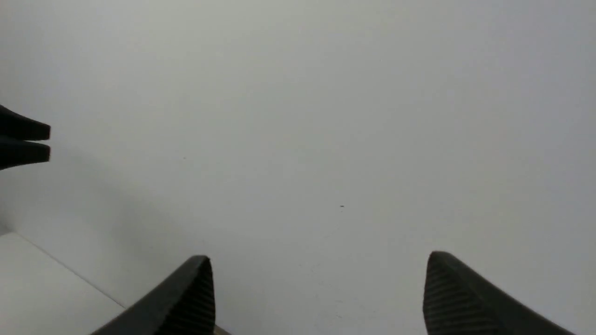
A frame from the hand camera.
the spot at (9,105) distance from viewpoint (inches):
34
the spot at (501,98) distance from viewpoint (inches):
18
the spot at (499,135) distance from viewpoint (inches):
19
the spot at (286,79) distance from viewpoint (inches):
23
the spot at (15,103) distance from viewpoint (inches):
34
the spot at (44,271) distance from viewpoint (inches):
35
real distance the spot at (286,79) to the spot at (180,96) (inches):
8
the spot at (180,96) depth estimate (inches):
27
